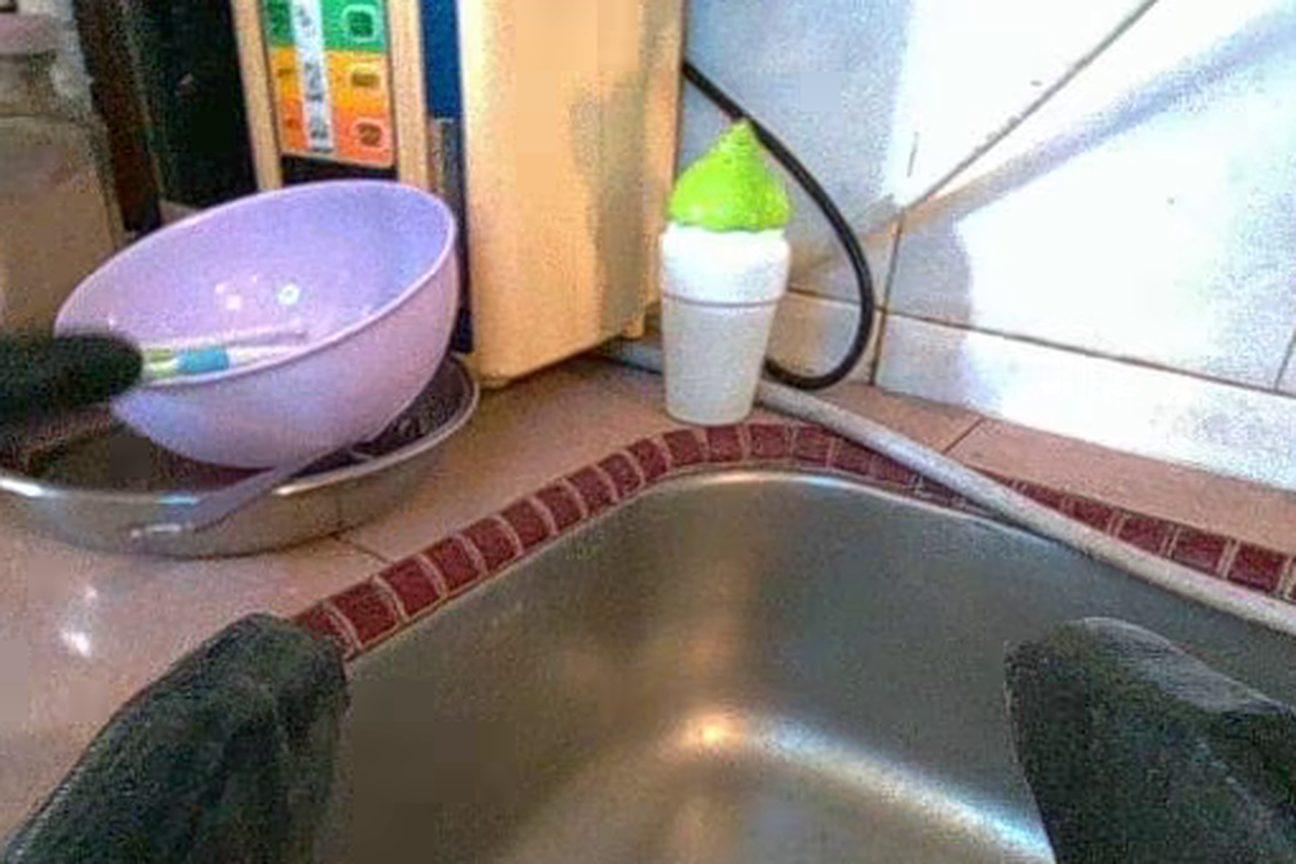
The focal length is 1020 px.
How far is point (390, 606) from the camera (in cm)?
32.2
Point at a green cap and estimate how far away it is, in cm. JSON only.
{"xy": [730, 191], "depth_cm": 39.6}
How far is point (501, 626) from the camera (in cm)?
36.5
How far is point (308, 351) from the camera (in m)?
0.32
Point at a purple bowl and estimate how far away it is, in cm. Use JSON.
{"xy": [339, 257], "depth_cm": 40.3}
